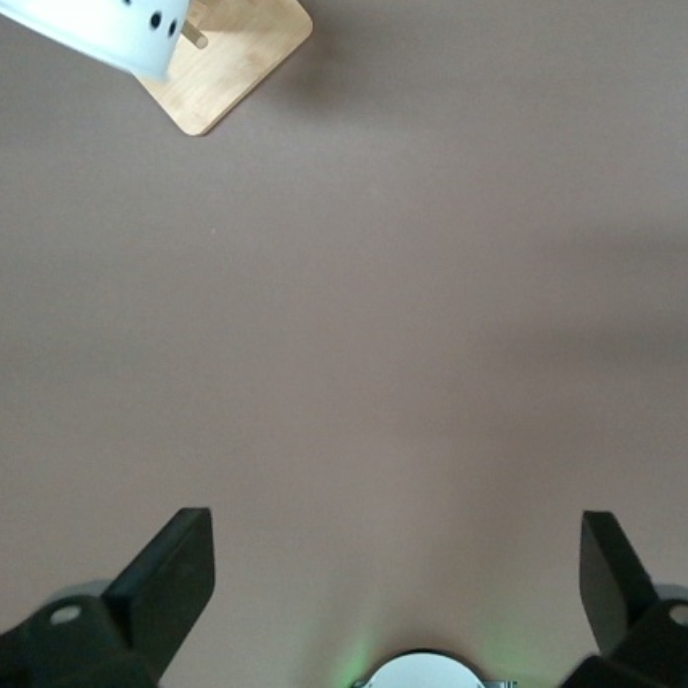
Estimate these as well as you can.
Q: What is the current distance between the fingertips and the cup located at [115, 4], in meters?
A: Distance is 0.295 meters.
